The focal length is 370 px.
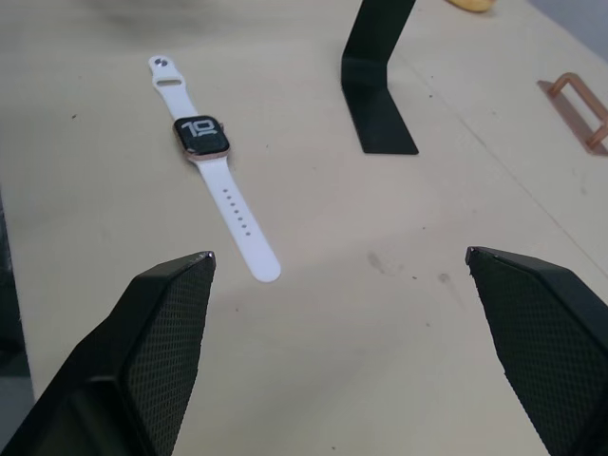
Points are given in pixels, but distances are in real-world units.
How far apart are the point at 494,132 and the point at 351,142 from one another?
0.18 metres

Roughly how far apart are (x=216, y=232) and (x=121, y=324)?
0.605ft

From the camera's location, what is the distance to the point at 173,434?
7.1 cm

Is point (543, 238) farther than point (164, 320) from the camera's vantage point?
Yes

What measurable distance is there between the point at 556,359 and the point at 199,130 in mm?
266

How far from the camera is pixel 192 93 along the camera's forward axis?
31.6 centimetres

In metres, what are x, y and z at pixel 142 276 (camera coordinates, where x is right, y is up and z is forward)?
(-0.032, -0.011, 0.076)

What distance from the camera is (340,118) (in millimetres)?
348

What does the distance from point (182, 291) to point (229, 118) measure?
0.25 metres

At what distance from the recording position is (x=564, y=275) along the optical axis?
72mm

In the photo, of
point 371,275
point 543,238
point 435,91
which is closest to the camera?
point 371,275

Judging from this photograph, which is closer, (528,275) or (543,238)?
(528,275)

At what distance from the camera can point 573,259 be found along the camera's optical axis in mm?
316

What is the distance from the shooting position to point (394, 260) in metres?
0.27

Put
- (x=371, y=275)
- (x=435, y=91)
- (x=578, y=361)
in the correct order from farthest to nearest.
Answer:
(x=435, y=91)
(x=371, y=275)
(x=578, y=361)

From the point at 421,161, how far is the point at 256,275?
0.641 ft

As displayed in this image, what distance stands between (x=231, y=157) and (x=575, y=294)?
25.1 cm

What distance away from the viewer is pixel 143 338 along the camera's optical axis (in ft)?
0.20

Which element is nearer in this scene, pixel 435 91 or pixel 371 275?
pixel 371 275

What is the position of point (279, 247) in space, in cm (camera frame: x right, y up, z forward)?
(-1.5, -1.6, 25.1)

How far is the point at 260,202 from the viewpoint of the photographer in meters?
0.27

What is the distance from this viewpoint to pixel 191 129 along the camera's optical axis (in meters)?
0.28

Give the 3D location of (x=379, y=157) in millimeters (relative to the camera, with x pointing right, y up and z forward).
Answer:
(68, 58, 330)
